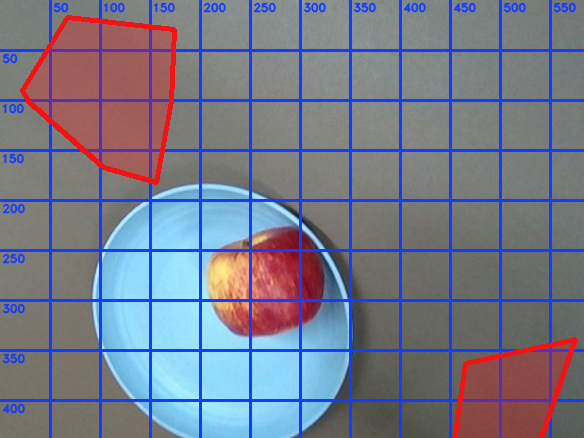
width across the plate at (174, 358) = 197 millimetres
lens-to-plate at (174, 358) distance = 412 millimetres
